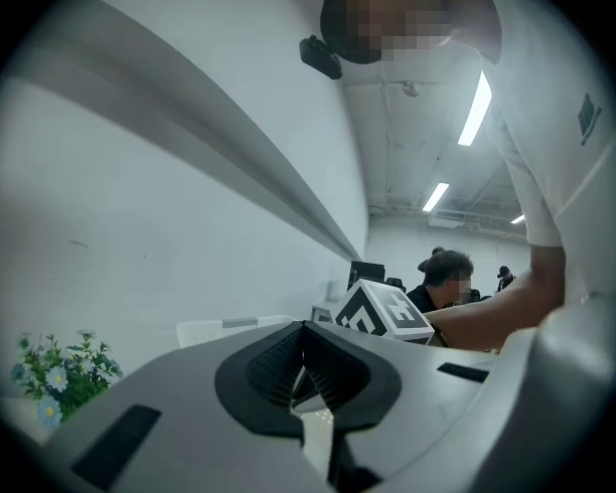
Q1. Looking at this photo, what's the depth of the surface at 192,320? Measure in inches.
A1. 15.2 in

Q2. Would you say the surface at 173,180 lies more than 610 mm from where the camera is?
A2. No

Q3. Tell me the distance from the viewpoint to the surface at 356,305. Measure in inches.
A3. 5.1 in

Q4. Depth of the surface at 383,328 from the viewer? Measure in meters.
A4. 0.095 m

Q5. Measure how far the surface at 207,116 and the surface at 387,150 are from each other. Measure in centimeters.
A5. 312.4 cm

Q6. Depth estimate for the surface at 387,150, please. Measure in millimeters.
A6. 2425 mm

